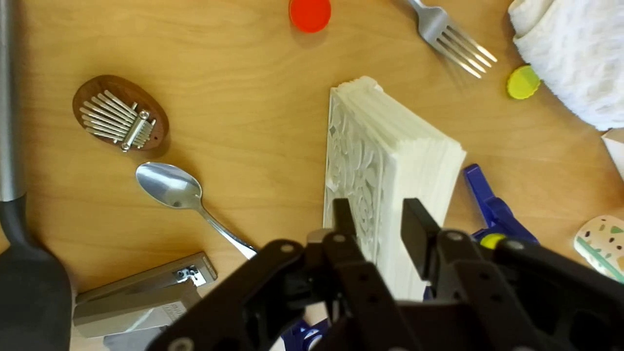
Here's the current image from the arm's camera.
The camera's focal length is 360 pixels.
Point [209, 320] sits 0.09 m from the camera.
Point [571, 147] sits 0.39 m from the camera.
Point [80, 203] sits 0.33 m from the camera.
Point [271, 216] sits 0.37 m from the camera.
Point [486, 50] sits 0.33 m from the camera.
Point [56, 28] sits 0.27 m from the camera.
